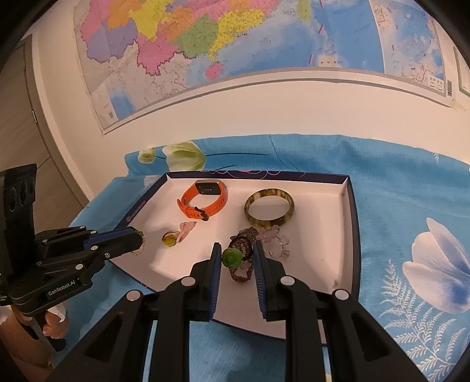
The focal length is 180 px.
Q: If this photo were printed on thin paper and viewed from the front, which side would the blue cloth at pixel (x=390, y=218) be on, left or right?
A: right
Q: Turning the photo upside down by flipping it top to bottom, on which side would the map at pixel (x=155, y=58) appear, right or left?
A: left
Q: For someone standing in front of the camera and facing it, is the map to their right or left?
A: right
